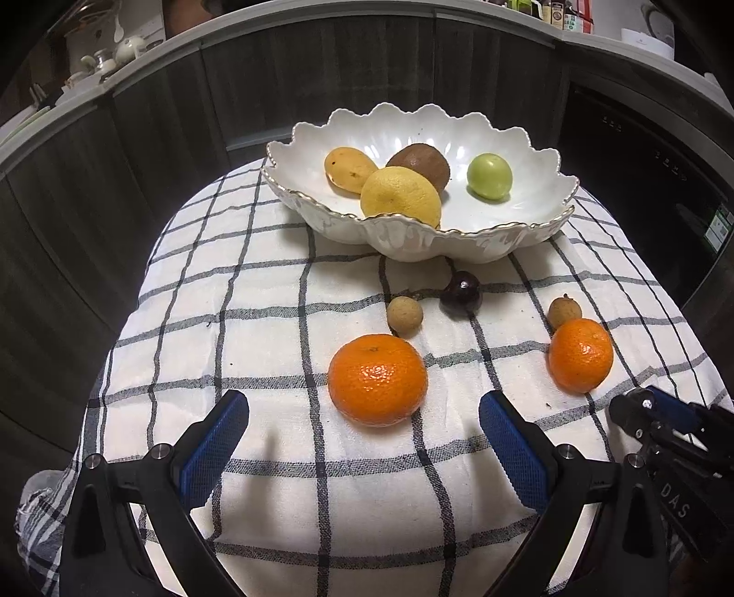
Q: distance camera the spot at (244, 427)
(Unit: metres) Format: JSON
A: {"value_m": 0.103}
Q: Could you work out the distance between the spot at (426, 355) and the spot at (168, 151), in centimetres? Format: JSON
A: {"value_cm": 94.5}
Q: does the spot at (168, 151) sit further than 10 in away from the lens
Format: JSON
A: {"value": true}
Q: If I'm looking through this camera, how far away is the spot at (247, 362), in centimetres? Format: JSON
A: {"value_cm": 16.5}
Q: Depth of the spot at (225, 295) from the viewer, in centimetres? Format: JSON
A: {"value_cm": 20.1}
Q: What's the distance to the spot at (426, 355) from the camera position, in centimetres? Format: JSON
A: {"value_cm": 16.3}
